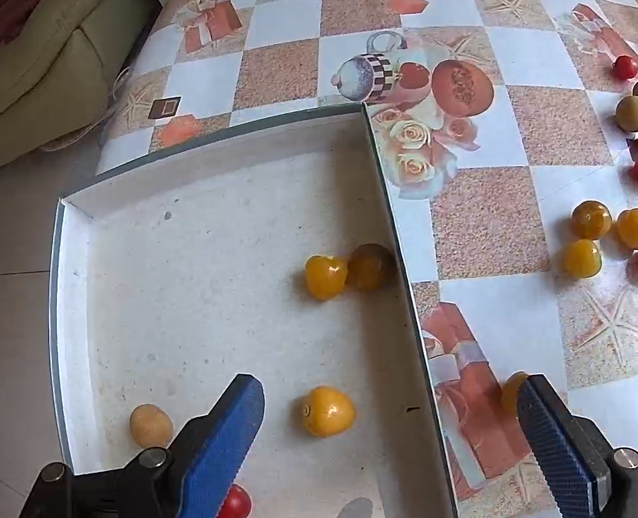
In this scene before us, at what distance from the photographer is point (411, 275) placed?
0.644ft

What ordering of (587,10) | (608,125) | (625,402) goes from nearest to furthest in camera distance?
(625,402), (608,125), (587,10)

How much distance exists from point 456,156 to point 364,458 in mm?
175

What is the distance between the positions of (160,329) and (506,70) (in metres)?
0.280

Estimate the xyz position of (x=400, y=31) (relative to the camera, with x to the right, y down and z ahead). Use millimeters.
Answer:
(54, -173, 251)

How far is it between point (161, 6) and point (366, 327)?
1348 millimetres

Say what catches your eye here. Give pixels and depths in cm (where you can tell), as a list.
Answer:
- green sofa (42, 37)
- shallow white tray (186, 287): 21.5 cm
- tan longan (150, 424): 17.5 cm

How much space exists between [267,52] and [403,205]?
172 millimetres

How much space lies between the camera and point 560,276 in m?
0.178

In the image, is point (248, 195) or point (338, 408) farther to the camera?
point (248, 195)

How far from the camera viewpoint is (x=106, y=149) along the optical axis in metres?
0.272

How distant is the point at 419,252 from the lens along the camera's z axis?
0.653 feet

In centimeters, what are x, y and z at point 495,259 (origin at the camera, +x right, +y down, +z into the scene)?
(9.3, 0.0, 19.0)

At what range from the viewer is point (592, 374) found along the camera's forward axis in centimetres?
15.9

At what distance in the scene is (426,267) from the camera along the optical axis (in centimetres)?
19.6

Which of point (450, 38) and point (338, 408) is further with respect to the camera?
point (450, 38)

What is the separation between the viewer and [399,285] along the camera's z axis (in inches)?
7.57

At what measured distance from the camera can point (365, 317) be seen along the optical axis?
19.1 cm
